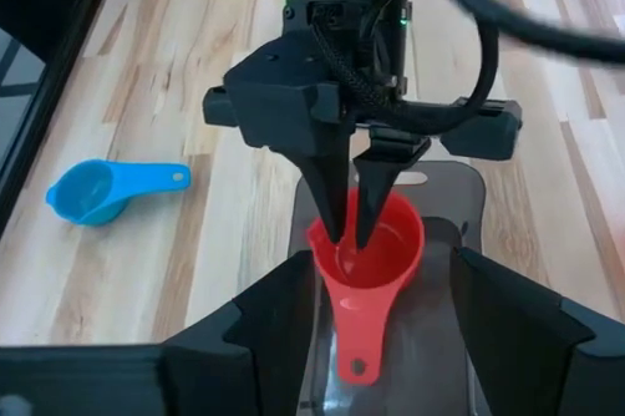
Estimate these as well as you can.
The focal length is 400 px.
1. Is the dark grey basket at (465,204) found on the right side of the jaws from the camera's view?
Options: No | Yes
Yes
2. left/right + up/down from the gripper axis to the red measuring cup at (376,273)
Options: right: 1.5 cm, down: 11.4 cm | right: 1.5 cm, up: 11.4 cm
right: 1.5 cm, down: 11.4 cm
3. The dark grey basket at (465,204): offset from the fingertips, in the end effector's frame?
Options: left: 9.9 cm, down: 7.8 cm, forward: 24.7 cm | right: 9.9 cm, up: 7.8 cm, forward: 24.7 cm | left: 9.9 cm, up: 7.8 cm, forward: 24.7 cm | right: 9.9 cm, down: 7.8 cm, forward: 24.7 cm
right: 9.9 cm, down: 7.8 cm, forward: 24.7 cm
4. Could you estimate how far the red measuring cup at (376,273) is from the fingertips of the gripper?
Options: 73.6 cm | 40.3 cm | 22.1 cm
22.1 cm
